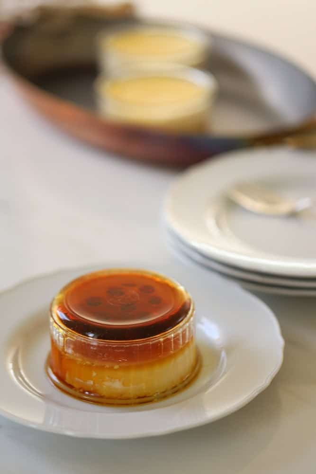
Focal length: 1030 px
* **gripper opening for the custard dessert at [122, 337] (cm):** 7.6
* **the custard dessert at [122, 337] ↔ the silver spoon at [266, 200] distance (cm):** 26.5
